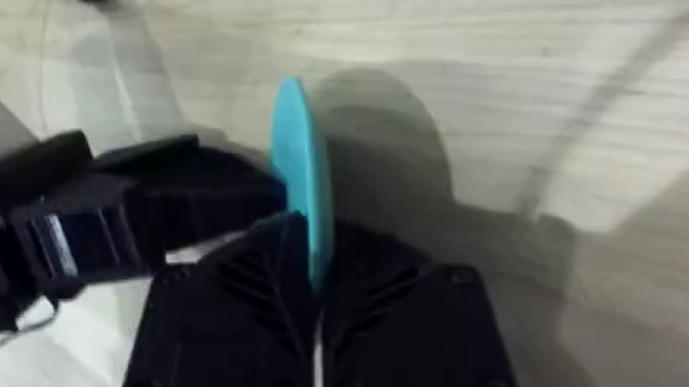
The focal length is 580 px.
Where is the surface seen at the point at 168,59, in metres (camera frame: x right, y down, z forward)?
(-0.099, -0.075, 0.317)

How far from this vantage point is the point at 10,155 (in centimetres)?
24.3

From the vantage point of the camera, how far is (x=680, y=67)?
168 mm

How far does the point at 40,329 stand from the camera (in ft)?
1.57

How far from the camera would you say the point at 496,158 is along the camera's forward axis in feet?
0.68

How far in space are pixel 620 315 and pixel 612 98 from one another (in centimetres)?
6.8

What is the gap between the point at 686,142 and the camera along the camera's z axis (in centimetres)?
17.0

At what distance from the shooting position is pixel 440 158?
220 millimetres

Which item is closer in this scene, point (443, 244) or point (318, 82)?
point (443, 244)

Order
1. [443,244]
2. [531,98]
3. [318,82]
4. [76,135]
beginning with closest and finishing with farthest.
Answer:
1. [531,98]
2. [443,244]
3. [318,82]
4. [76,135]

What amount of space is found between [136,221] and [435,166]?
0.378 ft

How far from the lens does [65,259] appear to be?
0.722 feet

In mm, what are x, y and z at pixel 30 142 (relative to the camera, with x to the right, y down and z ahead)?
(-148, -24, 265)

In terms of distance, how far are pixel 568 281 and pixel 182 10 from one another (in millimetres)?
231

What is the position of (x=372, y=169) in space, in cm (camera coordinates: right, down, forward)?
(1.1, -1.0, 24.0)

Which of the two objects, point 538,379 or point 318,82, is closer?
point 538,379

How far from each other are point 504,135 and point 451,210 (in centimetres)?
3.5

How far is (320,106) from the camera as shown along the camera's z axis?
253 mm

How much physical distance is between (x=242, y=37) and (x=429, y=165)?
0.12 m

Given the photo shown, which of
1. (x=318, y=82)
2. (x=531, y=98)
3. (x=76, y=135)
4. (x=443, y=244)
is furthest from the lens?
(x=76, y=135)

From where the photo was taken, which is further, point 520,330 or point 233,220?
point 233,220

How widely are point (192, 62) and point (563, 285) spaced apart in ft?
0.70

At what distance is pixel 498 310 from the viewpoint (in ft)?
0.70
